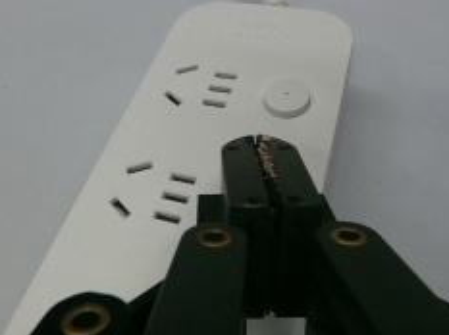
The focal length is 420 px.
Could you work out the distance between the strip near (197, 116) and the round button near (286, 99) in mm? Answer: 28mm
how wide would u say the round button is
In mm, please. Answer: 13mm
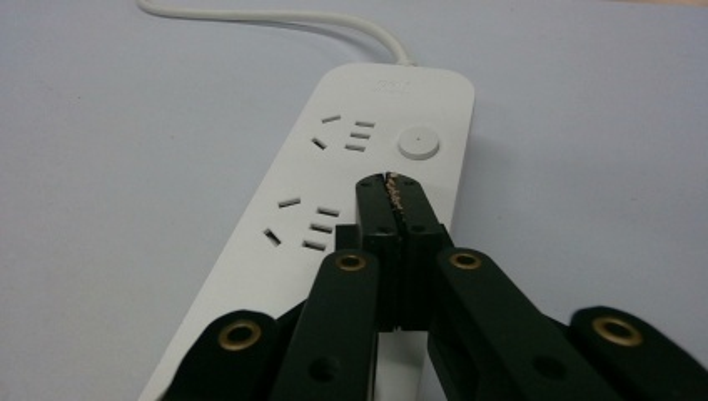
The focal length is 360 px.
Could you work out the distance between the round button near (419, 142) and the power strip near (334, 176) in mm? Answer: 32mm
